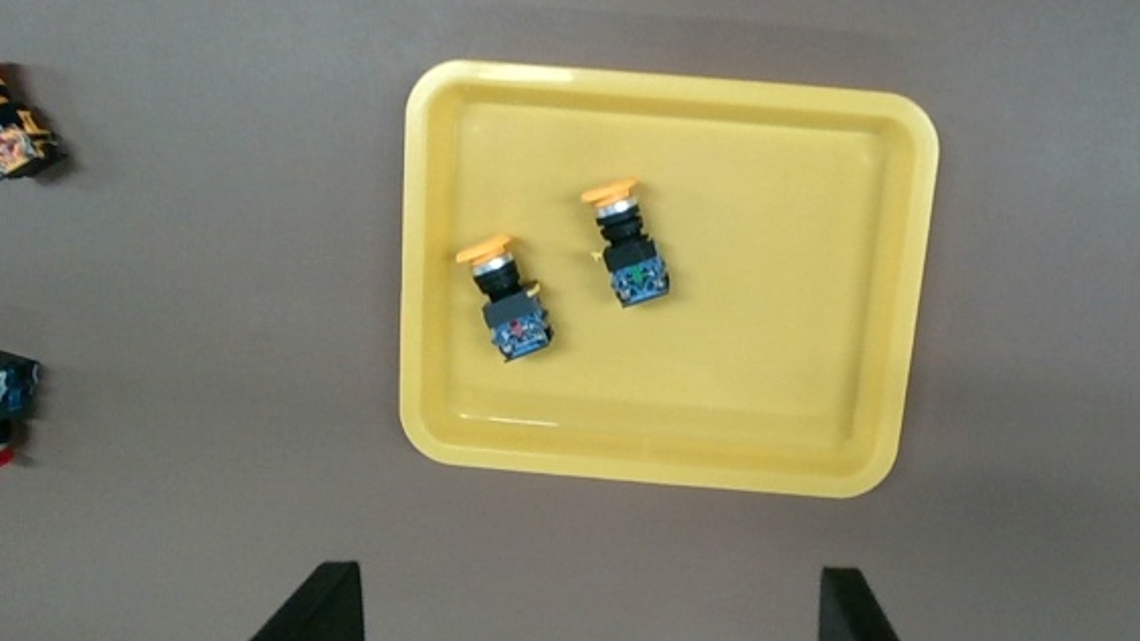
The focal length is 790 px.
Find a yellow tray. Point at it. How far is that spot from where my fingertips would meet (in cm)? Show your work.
Where the fingertips would meet: at (600, 587), depth ≈ 16.4 cm
Yellow tray: at (809, 322), depth ≈ 53.2 cm
Forward = object depth - fingertip depth = 53.2 - 16.4 = 36.8 cm
Right of the fingertips ≈ 11.8 cm
Down from the fingertips ≈ -4.6 cm
Total distance = sqrt(forward^2 + right^2 + down^2) = sqrt(36.8^2 + 11.8^2 + (-4.6)^2) = 38.9 cm
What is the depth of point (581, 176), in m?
0.521
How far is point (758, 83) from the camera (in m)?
0.487
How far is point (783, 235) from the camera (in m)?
0.522
